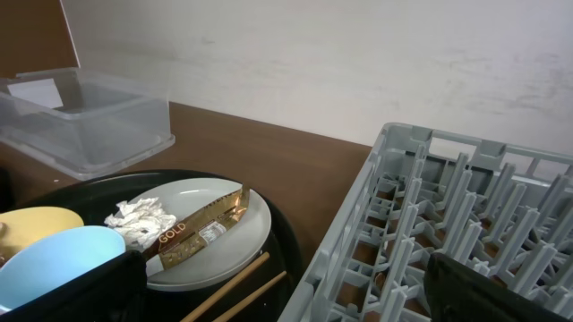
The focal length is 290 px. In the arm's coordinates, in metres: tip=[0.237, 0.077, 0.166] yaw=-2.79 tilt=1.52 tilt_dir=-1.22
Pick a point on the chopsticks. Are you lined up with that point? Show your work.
Chopsticks: at (233, 282)
Where the gripper would land if lowered straight down: below the image
Gap right in the image ≈ -0.043 m
Gap up in the image ≈ 0.133 m
Image right, in the arm's axes = (cos(yaw), sin(yaw)) = (cos(-2.79), sin(-2.79)) = (-0.939, -0.344)
Image up, in the arm's axes = (-sin(yaw), cos(yaw)) = (0.344, -0.939)
Move = gap right · image right + gap up · image up = -0.043 · (-0.939, -0.344) + 0.133 · (0.344, -0.939) = (0.086, -0.110) m
Target = tip + move = (0.237, 0.077) + (0.086, -0.110) = (0.323, -0.033) m
Length of the move = √(0.086² + (-0.110)²) = 0.140 m
Lined up (within 0.02 m)? 0.140 ≥ 0.02, so no
